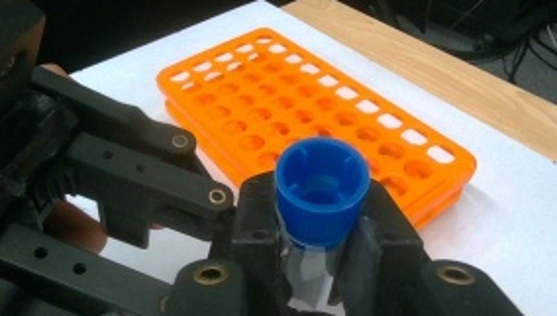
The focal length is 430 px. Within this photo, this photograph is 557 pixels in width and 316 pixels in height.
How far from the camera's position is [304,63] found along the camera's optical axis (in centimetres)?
37.0

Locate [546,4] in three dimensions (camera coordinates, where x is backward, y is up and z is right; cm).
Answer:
(-160.3, 55.2, 96.8)

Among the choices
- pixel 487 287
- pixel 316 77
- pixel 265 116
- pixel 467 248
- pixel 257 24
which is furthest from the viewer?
pixel 257 24

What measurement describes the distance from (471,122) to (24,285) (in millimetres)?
364

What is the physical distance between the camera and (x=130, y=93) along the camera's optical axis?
0.439m

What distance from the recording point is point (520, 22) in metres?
1.541

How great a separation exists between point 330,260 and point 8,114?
0.318 feet

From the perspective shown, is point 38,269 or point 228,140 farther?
point 228,140

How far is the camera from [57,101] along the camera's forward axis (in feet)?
0.415

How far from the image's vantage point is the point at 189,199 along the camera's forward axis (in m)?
0.123

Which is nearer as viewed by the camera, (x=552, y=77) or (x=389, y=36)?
(x=389, y=36)

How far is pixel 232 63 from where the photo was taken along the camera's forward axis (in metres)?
0.378

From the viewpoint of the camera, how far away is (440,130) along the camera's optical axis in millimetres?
371

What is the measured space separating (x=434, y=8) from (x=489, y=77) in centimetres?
111.8

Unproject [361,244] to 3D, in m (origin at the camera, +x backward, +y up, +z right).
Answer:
(-0.081, -0.017, 0.016)

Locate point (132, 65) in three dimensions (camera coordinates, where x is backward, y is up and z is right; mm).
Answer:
(-477, 102, -163)

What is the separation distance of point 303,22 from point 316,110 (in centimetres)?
23.5

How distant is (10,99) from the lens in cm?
11.8

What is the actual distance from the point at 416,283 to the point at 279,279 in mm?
25

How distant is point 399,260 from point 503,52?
5.738 feet

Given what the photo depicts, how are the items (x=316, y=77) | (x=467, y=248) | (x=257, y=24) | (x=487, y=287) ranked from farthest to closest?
(x=257, y=24) > (x=316, y=77) > (x=467, y=248) > (x=487, y=287)

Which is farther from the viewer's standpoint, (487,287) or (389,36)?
(389,36)

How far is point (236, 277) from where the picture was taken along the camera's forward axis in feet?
0.223
